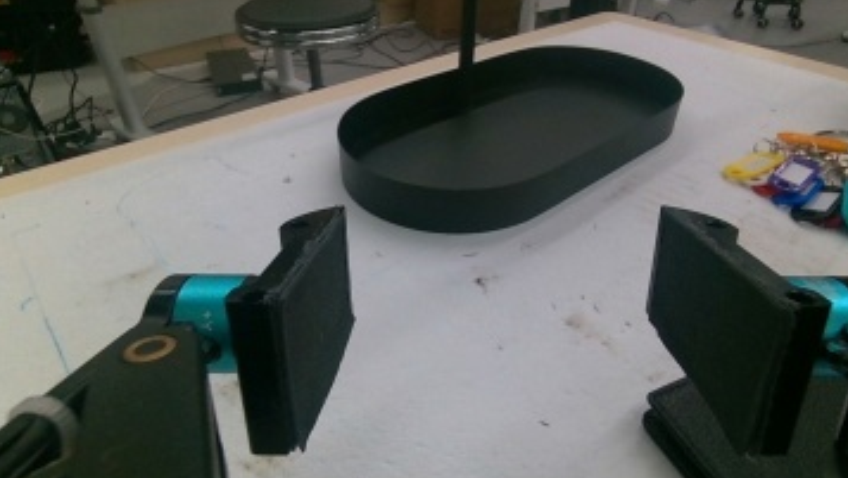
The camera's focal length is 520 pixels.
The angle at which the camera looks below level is 38°.
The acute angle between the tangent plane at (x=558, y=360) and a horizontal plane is 0°.
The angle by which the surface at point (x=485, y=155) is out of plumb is 89°.
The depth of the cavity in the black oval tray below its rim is 1 inch.
